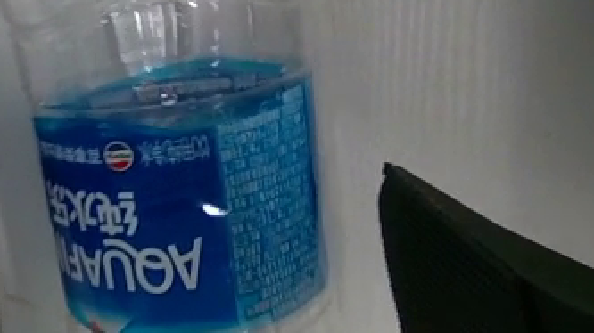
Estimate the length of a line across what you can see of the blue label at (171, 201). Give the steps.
Real size ≈ 4.9 cm
Edge pixels: (51, 214), (315, 187)
Apparent size = √((315 - 51)² + (214 - 187)²) = 265 px
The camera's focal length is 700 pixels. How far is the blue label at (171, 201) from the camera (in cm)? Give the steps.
Depth = focal length · real size / apparent size = 700 · 4.9 / 265 = 12.9 cm
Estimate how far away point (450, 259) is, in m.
0.110
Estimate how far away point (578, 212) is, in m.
0.198
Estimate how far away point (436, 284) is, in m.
0.117
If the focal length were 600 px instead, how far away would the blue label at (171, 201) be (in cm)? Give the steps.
Depth = focal length · real size / apparent size = 600 · 4.9 / 265 = 11.1 cm
